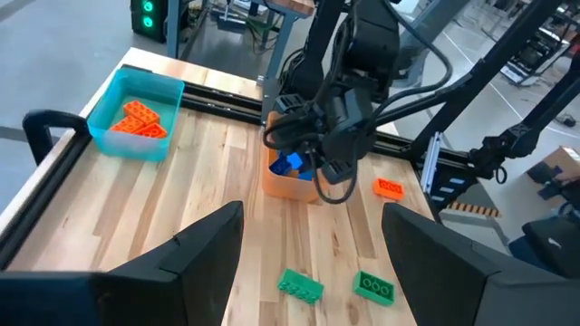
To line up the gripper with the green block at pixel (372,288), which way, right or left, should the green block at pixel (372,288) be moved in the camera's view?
Left.
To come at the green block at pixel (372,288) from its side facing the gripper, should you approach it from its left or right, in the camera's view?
Left.
